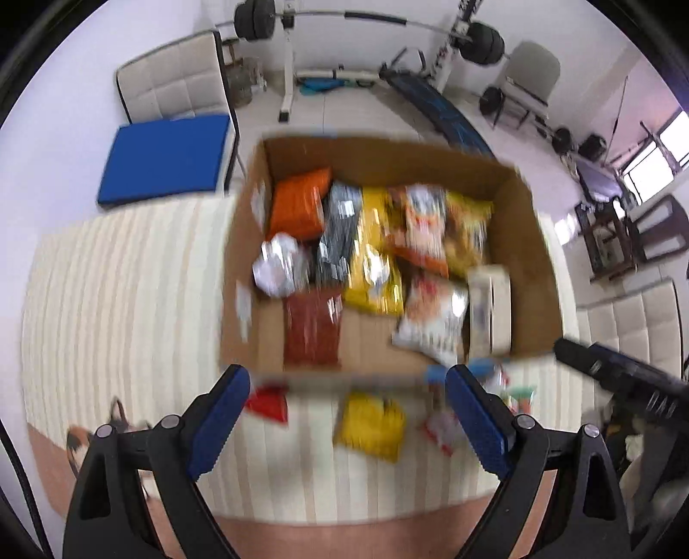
(1) I want to know how far the yellow bag at pixel (374, 258) is from the camera. Roughly is fine. Spell it out.
Solution: Thirty-one centimetres.
(2) How far into the scene is the yellow pack at pixel (372, 424), counting from the camera? Roughly is fine. Spell it out.
Solution: Twenty-eight centimetres.
(3) Along the viewing direction, how far away is the orange bag at pixel (299, 206)? Roughly is fine. Spell it out.
Solution: Twenty-nine centimetres.
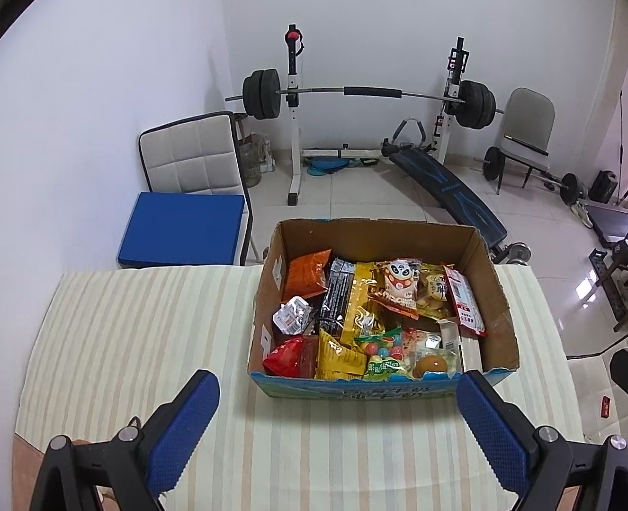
(4) I want to know how far the panda packet at pixel (400, 287) is from the camera. Roughly is fine. Spell it out.
Solution: Forty centimetres.
(5) How far into the scene is the barbell rack at pixel (367, 92), counting from the camera? Roughly is fine. Spell it out.
Solution: One hundred fifty-seven centimetres.
(6) Along the viewing direction, how far away is pixel (426, 420)? Roughly is fine. Spell it out.
Solution: Thirty-two centimetres.
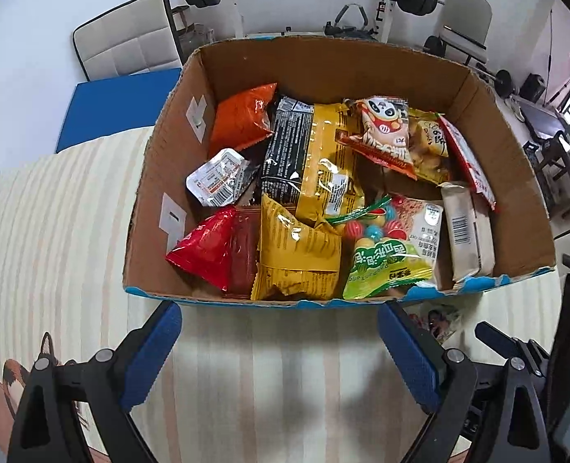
(7) I want to know how far the counter at pixel (70, 238) is from the camera. Roughly is fine. Spell it out.
Solution: Twenty-five centimetres.
(8) How far into the scene is the puffed yellow bag at pixel (297, 255), counting from the camera? Roughly is fine. Spell it out.
Solution: Eighteen centimetres.
(9) Along the viewing direction, how far away is pixel (263, 96)? Roughly is fine. Spell it out.
Solution: Twenty-four centimetres.
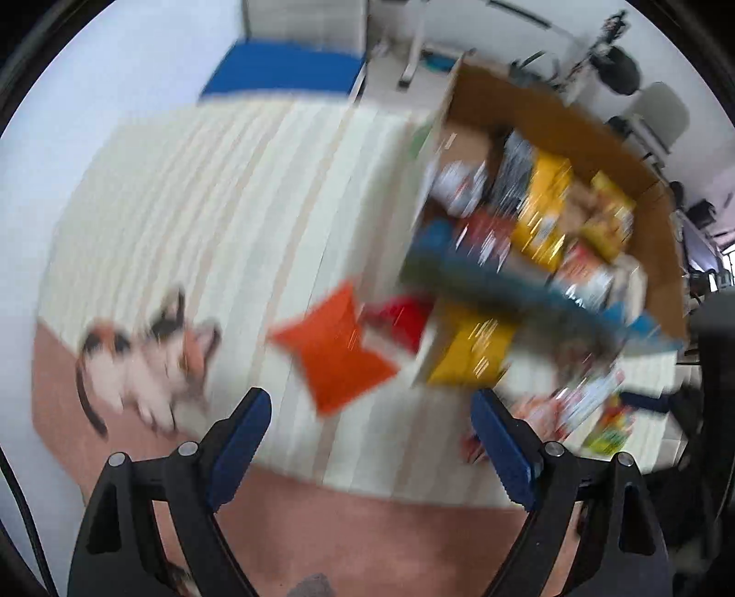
(10) I want to know how far the yellow packet at pixel (469, 349) is from the camera. Roughly is fine. Spell it out.
Solution: Twenty-four centimetres.
(11) How far into the scene is the red packet at pixel (400, 317), counting from the camera? Roughly is fine. Spell it out.
Solution: Twenty-six centimetres.
(12) Along the viewing direction, how far away is pixel (356, 210)? Roughly is fine. Spell it out.
Solution: Twenty-eight centimetres.
